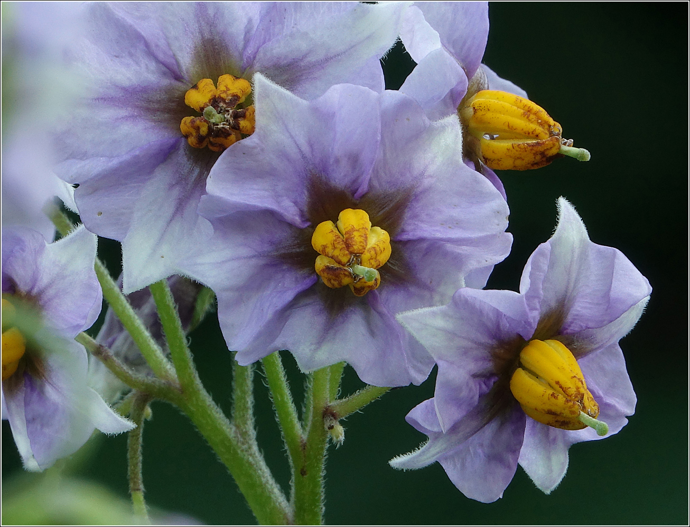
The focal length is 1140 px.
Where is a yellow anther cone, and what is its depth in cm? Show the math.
Location: (513, 131)
Endpoints: (458, 109), (585, 160)
Span in pixels = sqrt((585 - 458)**2 + (160 - 109)**2) = 137 px
Physical span ~ 1.3 cm
Depth = focal length * physical span / span in pixels = 1140 * 1.3 / 137 = 10.8 cm
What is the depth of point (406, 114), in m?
0.095
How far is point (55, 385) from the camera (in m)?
0.094
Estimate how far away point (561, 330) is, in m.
0.102
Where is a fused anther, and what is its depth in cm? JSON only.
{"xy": [218, 113], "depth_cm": 9.8}
